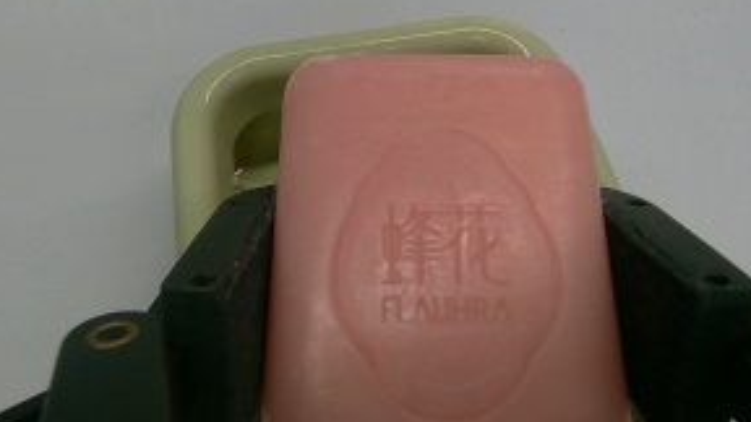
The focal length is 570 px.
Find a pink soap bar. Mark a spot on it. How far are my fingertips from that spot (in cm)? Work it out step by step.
Where the fingertips would meet: at (418, 233), depth ≈ 11.4 cm
Pink soap bar: at (444, 399), depth ≈ 7.3 cm
Ahead = object depth − fingertip depth = 7.3 − 11.4 = -4.1 cm
Right of the fingertips ≈ 0.0 cm
Down from the fingertips ≈ 1.9 cm
Total distance = √(ahead² + right² + down²) = √((-4.1)² + 0.0² + 1.9²) = 4.5 cm
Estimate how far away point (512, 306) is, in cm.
7.7
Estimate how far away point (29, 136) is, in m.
0.15
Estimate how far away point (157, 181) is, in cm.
14.4
